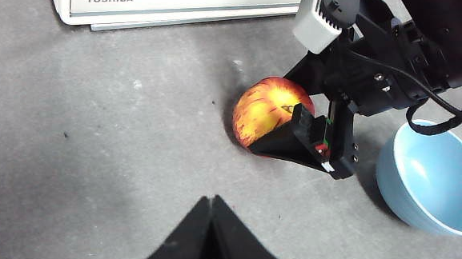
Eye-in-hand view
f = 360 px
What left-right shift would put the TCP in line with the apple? 0.045m right.
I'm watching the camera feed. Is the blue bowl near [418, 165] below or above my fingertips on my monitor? In the picture, the blue bowl near [418, 165] is above the fingertips.
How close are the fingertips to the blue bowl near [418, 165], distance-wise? Approximately 0.390m.
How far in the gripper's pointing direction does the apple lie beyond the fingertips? 0.202m in the pointing direction.
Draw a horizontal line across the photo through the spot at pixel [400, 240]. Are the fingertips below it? No.
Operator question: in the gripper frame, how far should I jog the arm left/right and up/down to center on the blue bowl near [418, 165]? Shift 0.241m right and 0.132m down.
